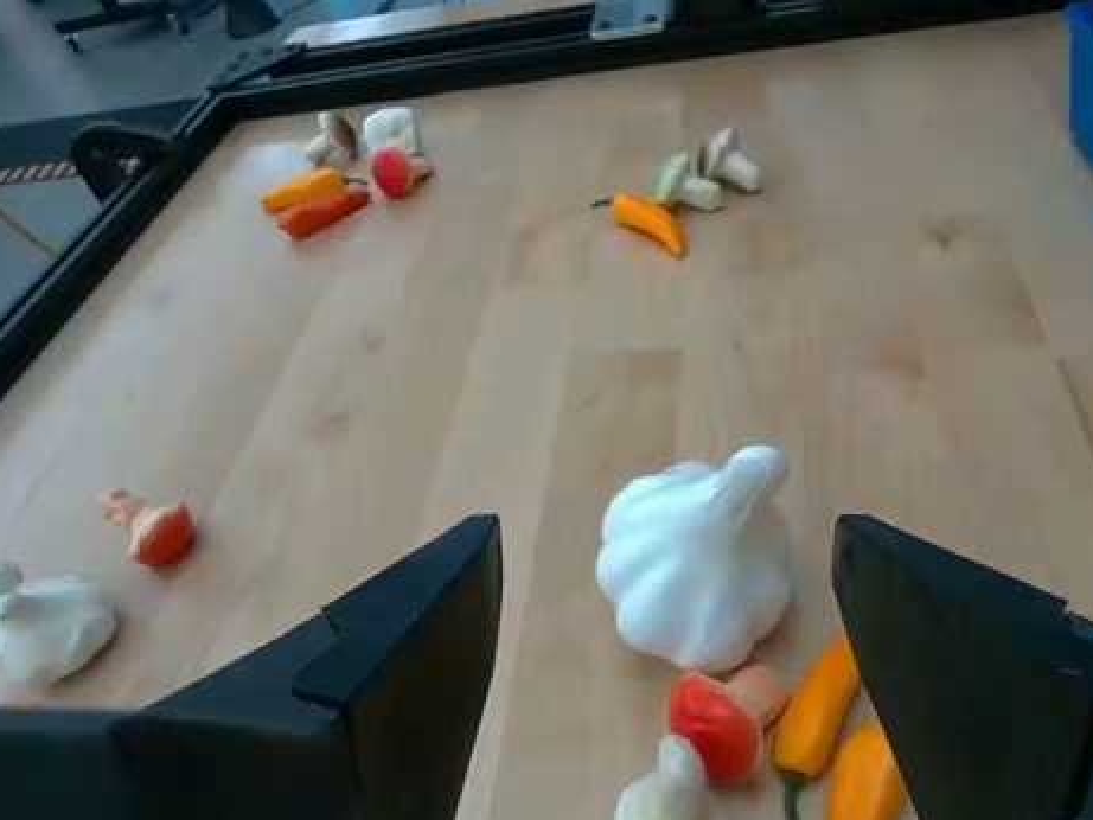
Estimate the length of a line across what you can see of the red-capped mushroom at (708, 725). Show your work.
Physical size ≈ 2.4 cm
Edge pixels: (669, 725), (764, 725)
Apparent size = 764 - 669 = 95 px
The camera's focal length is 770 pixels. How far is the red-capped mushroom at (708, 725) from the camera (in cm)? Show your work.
Distance = focal length * physical size / apparent size = 770 * 2.4 / 95 = 19.5 cm
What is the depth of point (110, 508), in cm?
28.3
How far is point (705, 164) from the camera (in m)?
0.391
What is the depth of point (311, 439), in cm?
32.8
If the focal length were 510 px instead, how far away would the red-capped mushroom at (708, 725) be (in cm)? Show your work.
Distance = focal length * physical size / apparent size = 510 * 2.4 / 95 = 12.9 cm
